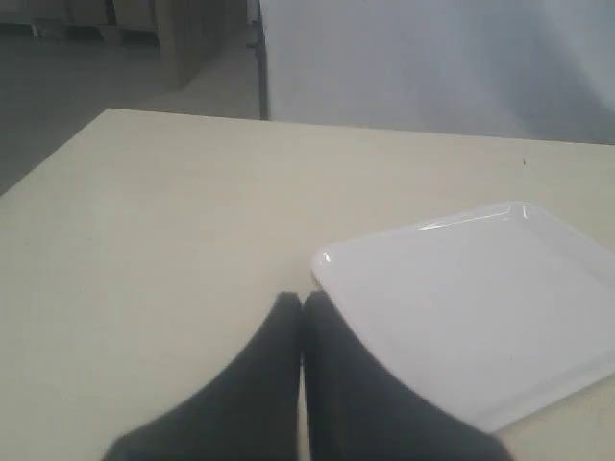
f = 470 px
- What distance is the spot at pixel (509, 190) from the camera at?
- 54.2 cm
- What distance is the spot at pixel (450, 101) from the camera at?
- 87.7 cm
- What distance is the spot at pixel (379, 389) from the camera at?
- 7.1 cm
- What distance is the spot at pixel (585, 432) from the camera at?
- 29.3 cm
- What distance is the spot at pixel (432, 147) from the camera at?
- 63.1 cm
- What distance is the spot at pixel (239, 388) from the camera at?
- 7.3 cm
